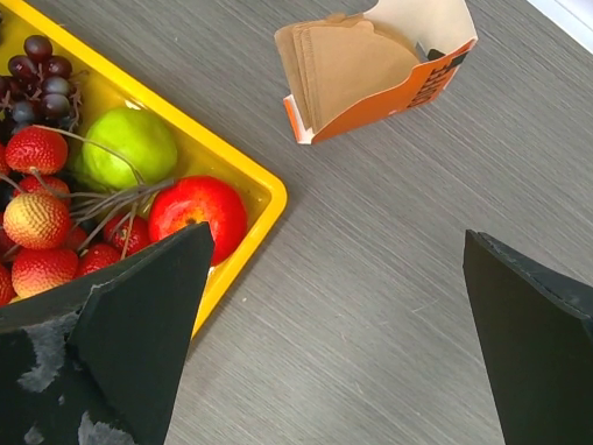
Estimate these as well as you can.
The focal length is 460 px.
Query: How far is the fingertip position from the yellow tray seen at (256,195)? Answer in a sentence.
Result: I'd put it at 27.8 cm.
